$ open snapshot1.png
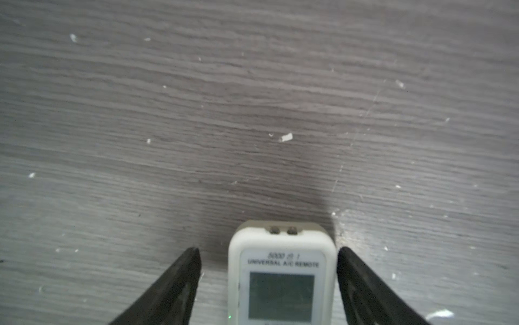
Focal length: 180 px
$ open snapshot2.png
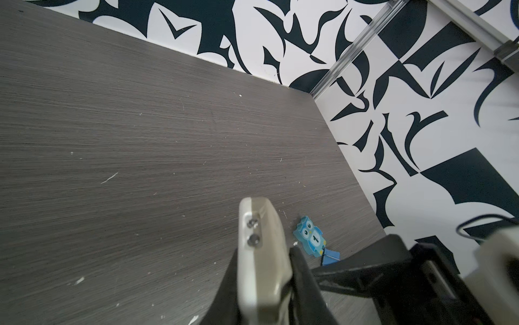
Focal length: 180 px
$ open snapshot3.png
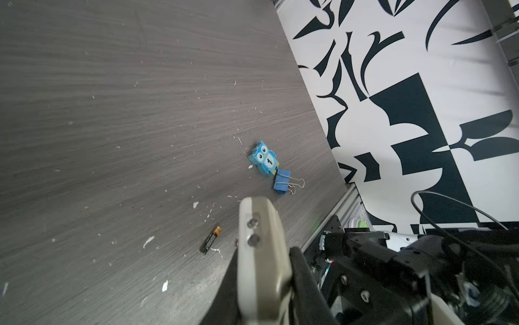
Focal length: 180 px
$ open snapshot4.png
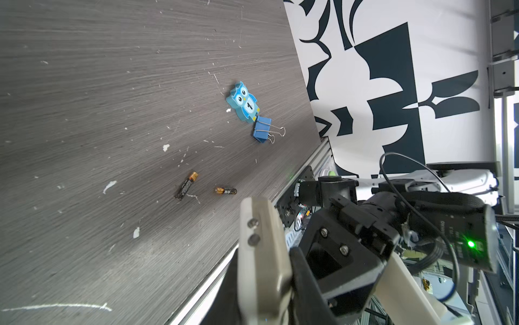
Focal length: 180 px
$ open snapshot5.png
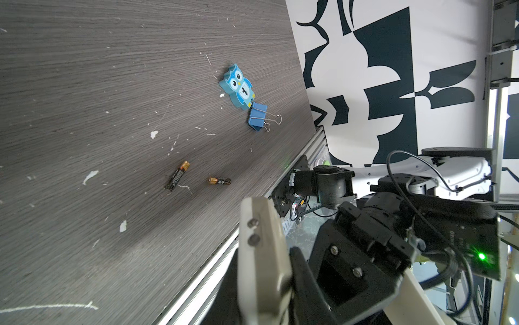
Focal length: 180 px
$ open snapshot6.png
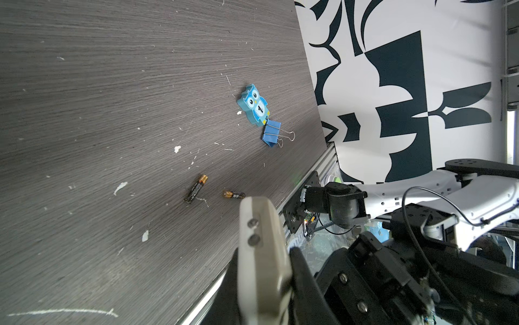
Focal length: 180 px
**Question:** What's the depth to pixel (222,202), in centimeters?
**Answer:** 30.0

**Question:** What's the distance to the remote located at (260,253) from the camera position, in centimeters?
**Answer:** 6.5

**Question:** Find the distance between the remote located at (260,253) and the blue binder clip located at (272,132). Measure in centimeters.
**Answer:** 33.8

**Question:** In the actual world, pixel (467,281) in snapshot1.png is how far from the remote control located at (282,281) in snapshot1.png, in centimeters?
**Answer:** 11.3

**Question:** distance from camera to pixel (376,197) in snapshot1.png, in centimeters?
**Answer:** 9.9

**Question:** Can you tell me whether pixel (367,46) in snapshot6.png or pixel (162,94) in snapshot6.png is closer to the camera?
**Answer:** pixel (162,94) in snapshot6.png

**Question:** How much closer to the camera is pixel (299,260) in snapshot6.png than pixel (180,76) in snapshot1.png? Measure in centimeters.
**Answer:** 2.3

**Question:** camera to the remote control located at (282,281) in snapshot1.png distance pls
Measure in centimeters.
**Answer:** 8.2

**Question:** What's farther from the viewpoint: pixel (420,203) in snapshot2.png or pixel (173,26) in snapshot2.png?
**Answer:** pixel (420,203) in snapshot2.png

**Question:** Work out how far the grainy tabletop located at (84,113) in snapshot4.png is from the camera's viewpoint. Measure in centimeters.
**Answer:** 19.6

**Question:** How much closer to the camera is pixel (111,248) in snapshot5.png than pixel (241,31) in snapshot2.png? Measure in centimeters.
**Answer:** 32.9

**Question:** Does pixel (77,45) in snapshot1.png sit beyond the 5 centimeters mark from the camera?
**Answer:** yes

